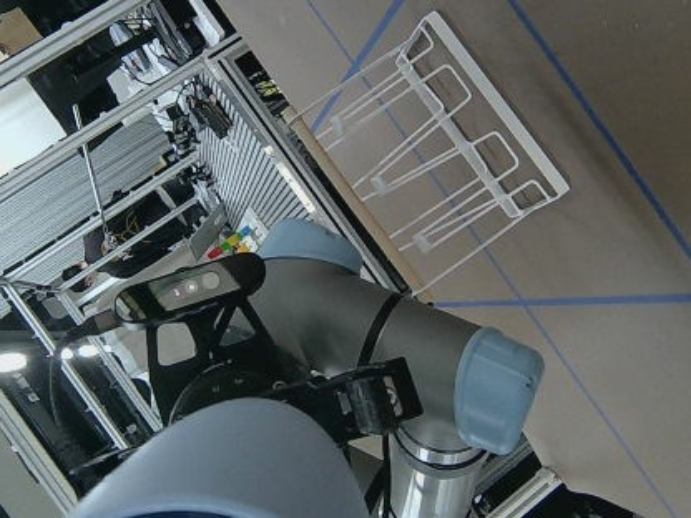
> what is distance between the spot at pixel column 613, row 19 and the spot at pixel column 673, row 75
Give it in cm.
~6 centimeters
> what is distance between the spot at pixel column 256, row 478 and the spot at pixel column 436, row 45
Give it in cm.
~72 centimeters
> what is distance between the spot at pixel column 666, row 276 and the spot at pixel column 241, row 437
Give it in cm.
~64 centimeters
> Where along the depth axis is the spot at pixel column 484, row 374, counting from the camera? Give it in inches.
~20 inches
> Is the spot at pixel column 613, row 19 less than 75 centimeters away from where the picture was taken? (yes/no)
yes
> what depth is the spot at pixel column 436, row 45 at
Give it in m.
~0.81 meters
